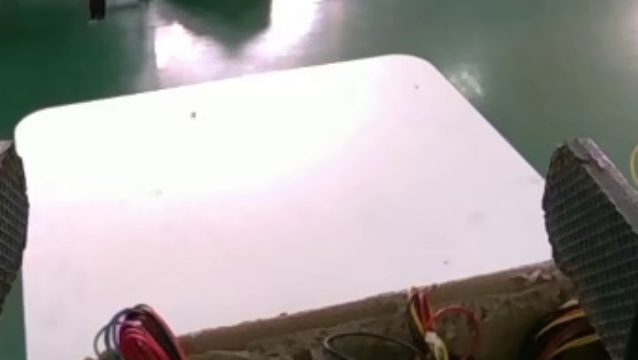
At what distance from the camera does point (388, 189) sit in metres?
0.897

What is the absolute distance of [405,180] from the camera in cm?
91.4

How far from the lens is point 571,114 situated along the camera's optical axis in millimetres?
2396

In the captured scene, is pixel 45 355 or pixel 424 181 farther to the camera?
pixel 424 181

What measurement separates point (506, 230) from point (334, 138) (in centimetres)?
23.2

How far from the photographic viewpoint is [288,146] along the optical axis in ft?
3.135

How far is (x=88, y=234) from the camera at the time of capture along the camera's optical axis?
0.825 meters

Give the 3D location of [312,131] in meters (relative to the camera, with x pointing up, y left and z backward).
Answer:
(0.059, 0.010, -0.985)

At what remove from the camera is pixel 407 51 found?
2.642 meters

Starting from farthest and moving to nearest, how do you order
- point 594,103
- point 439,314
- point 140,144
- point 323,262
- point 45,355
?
point 594,103
point 140,144
point 323,262
point 45,355
point 439,314

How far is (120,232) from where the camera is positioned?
831 millimetres

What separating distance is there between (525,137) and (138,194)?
1611 millimetres

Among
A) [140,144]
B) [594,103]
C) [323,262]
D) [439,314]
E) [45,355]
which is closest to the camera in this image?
[439,314]

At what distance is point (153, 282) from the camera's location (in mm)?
773

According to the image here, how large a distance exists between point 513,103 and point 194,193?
1700 mm

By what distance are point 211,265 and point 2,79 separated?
1840 millimetres

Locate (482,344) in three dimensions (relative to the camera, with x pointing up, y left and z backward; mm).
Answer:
(-82, -80, -426)

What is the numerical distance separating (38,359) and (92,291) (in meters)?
0.089

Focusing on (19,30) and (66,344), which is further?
(19,30)

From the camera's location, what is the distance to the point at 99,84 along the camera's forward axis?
237.6 cm

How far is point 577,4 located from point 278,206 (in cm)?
236.9

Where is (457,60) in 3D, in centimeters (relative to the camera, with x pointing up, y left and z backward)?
(37.8, -42.9, -259.8)

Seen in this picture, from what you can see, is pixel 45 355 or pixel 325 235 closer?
pixel 45 355
